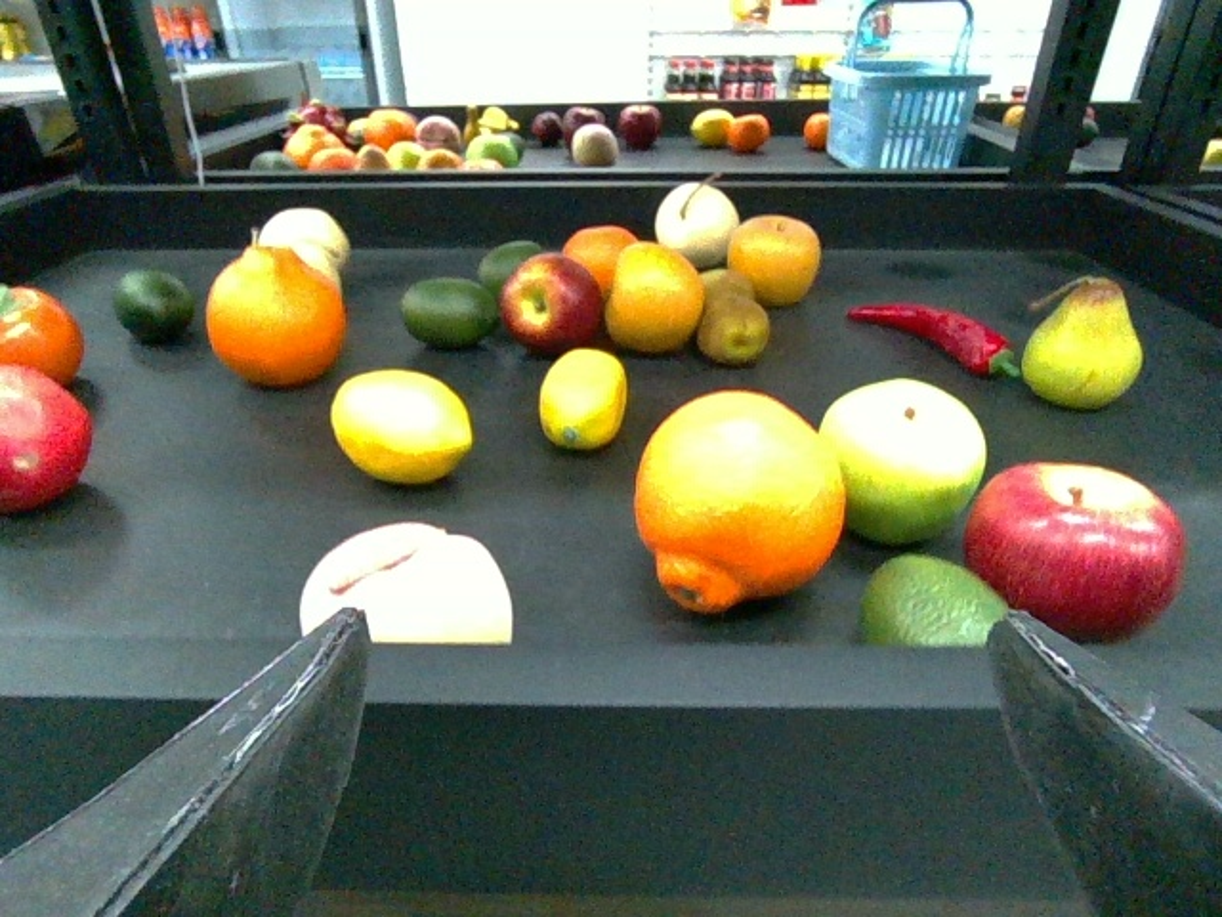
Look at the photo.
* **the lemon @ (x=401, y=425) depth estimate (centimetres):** 42.4
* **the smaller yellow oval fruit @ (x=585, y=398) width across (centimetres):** 5.6
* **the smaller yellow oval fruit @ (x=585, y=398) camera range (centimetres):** 47.0
